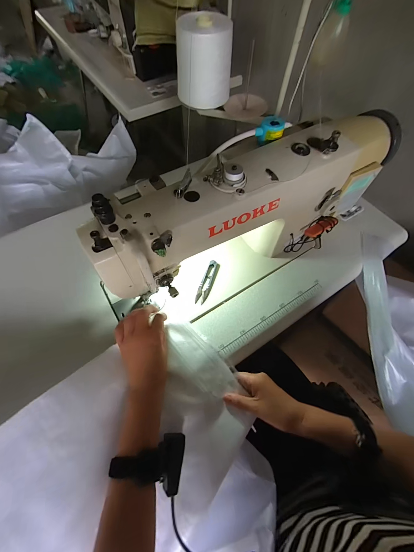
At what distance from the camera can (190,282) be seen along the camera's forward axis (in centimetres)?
49.1

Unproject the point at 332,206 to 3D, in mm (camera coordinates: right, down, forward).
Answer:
(230, -128, 423)

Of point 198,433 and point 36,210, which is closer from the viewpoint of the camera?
point 198,433

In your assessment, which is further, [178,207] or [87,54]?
[87,54]

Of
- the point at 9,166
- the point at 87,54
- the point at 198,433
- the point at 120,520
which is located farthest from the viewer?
the point at 87,54

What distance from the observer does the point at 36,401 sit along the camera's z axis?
1.014 ft

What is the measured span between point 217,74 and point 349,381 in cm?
101.2

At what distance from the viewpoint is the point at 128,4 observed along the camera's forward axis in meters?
0.765

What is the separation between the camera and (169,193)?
12.00 inches

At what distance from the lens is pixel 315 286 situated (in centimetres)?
50.0

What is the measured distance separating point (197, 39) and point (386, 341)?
822 mm

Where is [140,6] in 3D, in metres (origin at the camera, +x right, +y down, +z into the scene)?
(-0.219, -0.887, 0.755)

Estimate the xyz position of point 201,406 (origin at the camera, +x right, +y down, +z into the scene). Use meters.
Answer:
(-0.009, 0.217, 0.383)

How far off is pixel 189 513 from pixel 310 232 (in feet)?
1.706

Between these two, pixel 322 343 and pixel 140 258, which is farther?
pixel 322 343

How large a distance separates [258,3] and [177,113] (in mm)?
497

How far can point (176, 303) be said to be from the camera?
0.467 meters

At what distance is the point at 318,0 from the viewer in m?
0.485

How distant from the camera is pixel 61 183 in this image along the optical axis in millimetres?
876

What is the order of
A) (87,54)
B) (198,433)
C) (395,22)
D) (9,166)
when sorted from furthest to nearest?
1. (87,54)
2. (9,166)
3. (395,22)
4. (198,433)

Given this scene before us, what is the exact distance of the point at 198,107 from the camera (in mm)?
667

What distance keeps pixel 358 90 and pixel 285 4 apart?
43.6 centimetres

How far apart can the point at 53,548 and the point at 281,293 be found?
1.628 ft
